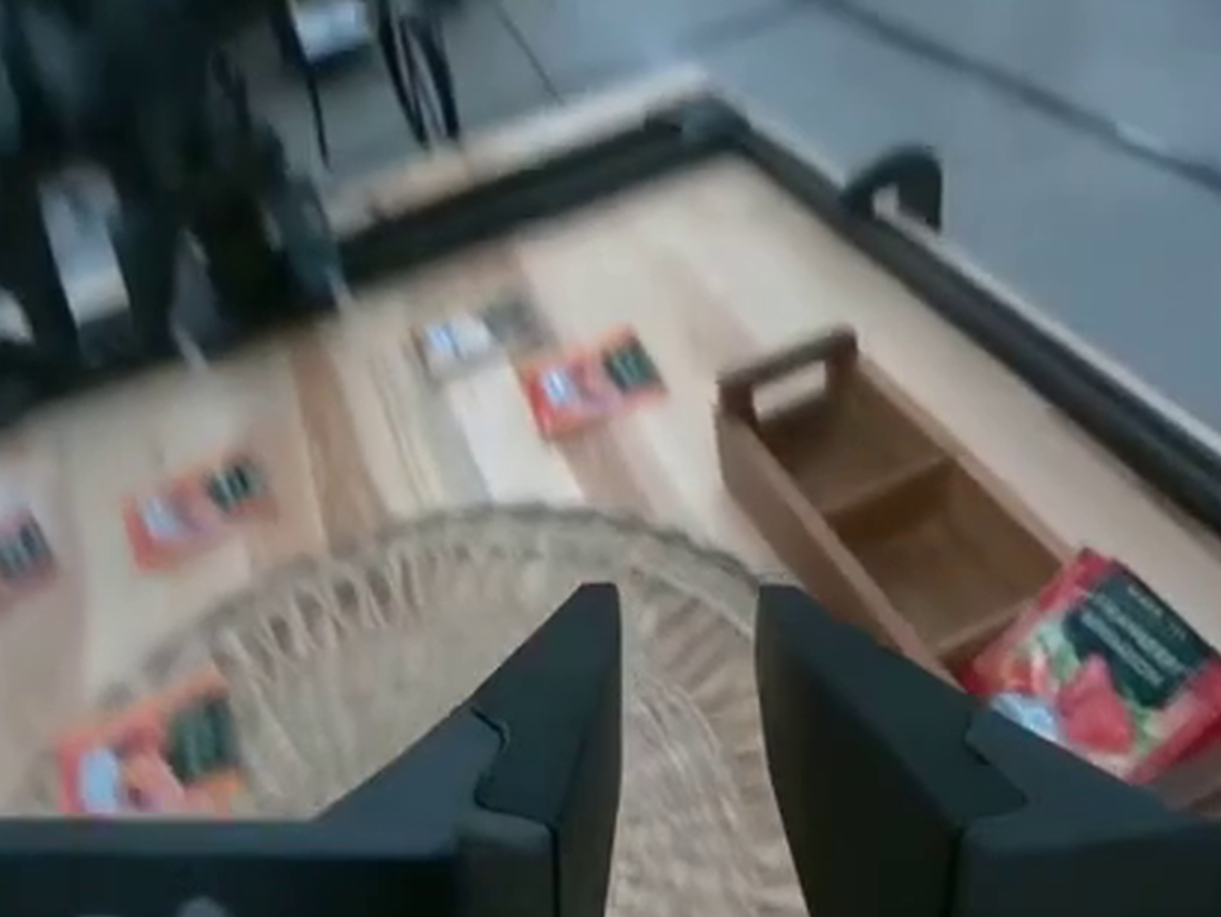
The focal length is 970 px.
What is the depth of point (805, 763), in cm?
8.7
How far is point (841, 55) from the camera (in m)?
2.798
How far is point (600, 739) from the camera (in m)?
0.077
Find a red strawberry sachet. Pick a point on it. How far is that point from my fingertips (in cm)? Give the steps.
Where the fingertips would meet: pixel (691, 615), depth ≈ 10.9 cm
Red strawberry sachet: pixel (1100, 671), depth ≈ 30.9 cm
Ahead = object depth − fingertip depth = 30.9 − 10.9 = 20.0 cm
Right of the fingertips ≈ 15.1 cm
Down from the fingertips ≈ 5.2 cm
Distance = √(ahead² + right² + down²) = √(20.0² + 15.1² + 5.2²) = 25.6 cm
